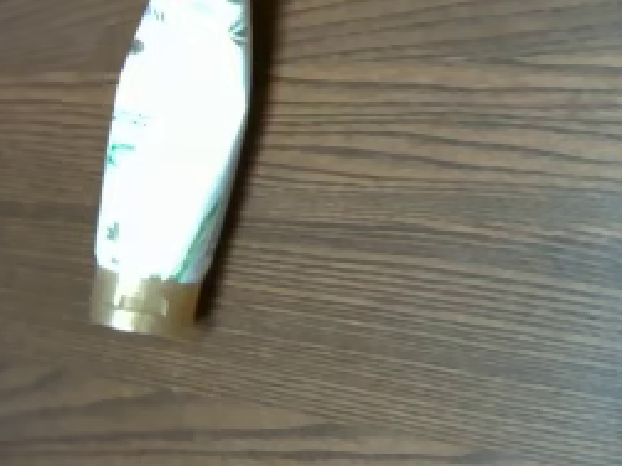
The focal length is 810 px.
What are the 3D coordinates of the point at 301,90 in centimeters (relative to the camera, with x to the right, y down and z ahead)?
(-0.3, -6.7, 38.6)

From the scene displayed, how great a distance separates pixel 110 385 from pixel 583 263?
0.264 m

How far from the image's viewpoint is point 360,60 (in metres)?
0.368

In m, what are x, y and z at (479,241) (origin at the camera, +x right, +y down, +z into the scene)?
(0.071, 0.004, 0.330)

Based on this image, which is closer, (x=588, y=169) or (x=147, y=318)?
(x=588, y=169)

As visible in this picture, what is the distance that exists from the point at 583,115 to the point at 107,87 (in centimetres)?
26.5

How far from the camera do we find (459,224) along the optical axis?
0.336m

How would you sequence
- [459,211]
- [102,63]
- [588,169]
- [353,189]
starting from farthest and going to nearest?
[102,63] → [353,189] → [459,211] → [588,169]

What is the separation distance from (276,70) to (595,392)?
0.211 meters

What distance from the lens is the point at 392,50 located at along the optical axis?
35.9 centimetres

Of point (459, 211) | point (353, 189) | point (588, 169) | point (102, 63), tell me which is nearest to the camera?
point (588, 169)

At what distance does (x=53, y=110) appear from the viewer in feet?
1.586

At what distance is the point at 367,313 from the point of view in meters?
0.359

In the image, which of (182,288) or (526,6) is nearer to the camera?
(526,6)

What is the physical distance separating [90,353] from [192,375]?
0.071 meters

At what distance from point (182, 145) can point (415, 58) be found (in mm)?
112

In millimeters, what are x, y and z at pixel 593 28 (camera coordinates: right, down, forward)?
(112, -81, 306)

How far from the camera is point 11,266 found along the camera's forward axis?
497mm

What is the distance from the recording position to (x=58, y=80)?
48.2cm

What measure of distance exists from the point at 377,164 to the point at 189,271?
101 mm

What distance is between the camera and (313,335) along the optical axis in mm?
375

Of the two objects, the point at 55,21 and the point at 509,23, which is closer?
the point at 509,23

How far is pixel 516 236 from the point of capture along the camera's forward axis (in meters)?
0.321
